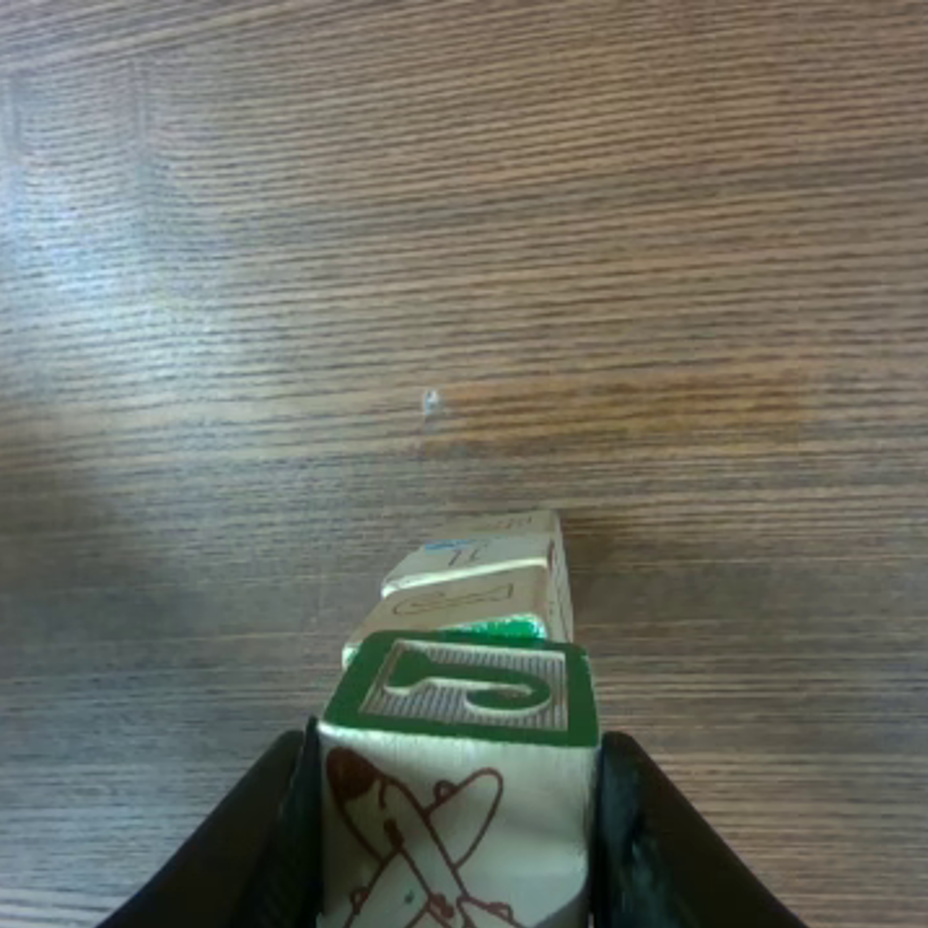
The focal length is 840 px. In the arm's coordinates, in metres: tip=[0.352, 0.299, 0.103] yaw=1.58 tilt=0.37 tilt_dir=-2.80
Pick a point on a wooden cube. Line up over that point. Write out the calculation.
Wooden cube: pixel (457, 729)
Where the gripper would land: (457, 773)
Offset right in the picture ≈ 0.001 m
Offset up in the picture ≈ 0.008 m
Picture right, in the arm's axes = (cos(yaw), sin(yaw)) = (cos(1.58), sin(1.58)) = (-0.009, 1.000)
Picture up, in the arm's axes = (-sin(yaw), cos(yaw)) = (-1.000, -0.009)
Move = offset right × picture right + offset up × picture up = 0.001 × (-0.009, 1.000) + 0.008 × (-1.000, -0.009) = (-0.008, 0.001) m
New position = tip + move = (0.352, 0.299) + (-0.008, 0.001) = (0.344, 0.300) m
Length of the move = √((-0.008)² + 0.001²) = 0.008 m
Lined up before moving (within 0.02 m)? 0.008 < 0.02, so yes
